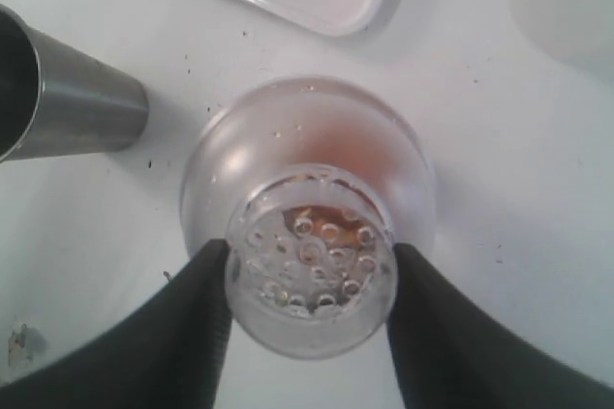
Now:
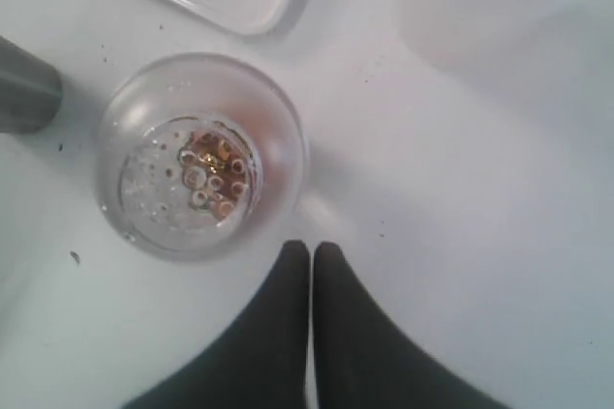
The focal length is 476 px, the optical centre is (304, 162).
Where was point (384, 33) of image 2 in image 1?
[498, 22]
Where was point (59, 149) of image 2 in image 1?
[148, 166]
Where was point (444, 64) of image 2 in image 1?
[574, 55]
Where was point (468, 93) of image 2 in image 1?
[606, 89]
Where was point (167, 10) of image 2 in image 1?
[249, 14]
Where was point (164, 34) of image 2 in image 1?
[247, 40]
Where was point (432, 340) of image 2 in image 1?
hidden
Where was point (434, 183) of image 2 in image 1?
[564, 198]
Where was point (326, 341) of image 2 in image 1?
on the gripper
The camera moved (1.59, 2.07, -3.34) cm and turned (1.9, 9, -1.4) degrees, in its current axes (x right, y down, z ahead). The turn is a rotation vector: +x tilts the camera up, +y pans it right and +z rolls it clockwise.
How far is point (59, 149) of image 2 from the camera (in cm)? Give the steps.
Same point in image 1: (148, 166)
Lens distortion: small
With the camera's turn undone = (148, 166) rotated by (-1.9, -9, 1.4) degrees = (60, 178)
Disparity in y = 178 - 149 = 29 px
Pixels from centre = 178 - 162 = 16 px
Depth = (focal length * move down - pixels from centre * move ahead) / disparity = (476 * 2.07 - 16 * (-3.34)) / 29 = (985.32 - (-53.44)) / 29 = 1038.76 / 29 = 35.8 cm
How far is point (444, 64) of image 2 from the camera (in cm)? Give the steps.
Same point in image 1: (574, 55)
Lens distortion: small
With the camera's turn undone = (574, 55) rotated by (-1.9, -9, 1.4) degrees = (483, 84)
Disparity in x = 483 - 444 = 39 px
Pixels from centre = 483 - 304 = 179 px
Depth = (focal length * move right - pixels from centre * move ahead) / disparity = (476 * 1.59 - 179 * (-3.34)) / 39 = (756.84 - (-597.86)) / 39 = 1354.7 / 39 = 34.7 cm
